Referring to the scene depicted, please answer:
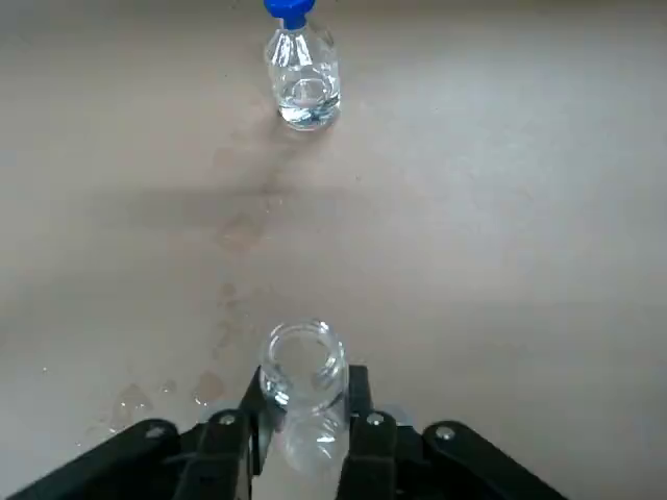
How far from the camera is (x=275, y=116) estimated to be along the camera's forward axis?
369mm

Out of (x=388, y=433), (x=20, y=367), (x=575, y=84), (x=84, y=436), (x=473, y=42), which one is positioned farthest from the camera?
(x=473, y=42)

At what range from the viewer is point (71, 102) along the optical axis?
404 millimetres

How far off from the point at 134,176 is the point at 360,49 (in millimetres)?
245

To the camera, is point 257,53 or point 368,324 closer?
point 368,324

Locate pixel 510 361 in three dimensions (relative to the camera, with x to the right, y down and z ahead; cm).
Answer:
(11.4, 6.9, 26.2)

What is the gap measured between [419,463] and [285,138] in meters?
0.309

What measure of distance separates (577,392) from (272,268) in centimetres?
22.0

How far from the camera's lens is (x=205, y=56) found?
1.355 feet

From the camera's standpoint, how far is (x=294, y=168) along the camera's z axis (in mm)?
343

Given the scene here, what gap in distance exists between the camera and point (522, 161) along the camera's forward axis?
0.324m

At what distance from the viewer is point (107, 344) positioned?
29.3 cm

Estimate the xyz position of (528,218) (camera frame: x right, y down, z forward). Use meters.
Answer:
(0.146, -0.028, 0.303)

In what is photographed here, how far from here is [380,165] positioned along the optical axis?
0.336m

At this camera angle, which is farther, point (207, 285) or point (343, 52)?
point (343, 52)

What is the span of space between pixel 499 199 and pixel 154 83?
347 mm

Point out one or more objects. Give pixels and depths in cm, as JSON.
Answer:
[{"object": "vial", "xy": [304, 391], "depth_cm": 13.1}]

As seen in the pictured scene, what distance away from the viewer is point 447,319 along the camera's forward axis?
0.277 meters
